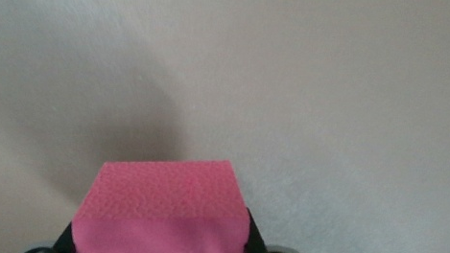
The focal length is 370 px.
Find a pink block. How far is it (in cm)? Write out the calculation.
Location: (161, 227)
Edges: (74, 241), (246, 241)
Apparent size = 246 - 74 = 172 px
Real size ≈ 5.8 cm
Depth = focal length * real size / apparent size = 370 * 5.8 / 172 = 12.5 cm
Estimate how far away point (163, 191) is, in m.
0.147
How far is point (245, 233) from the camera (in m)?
0.127
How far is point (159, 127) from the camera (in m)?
0.224
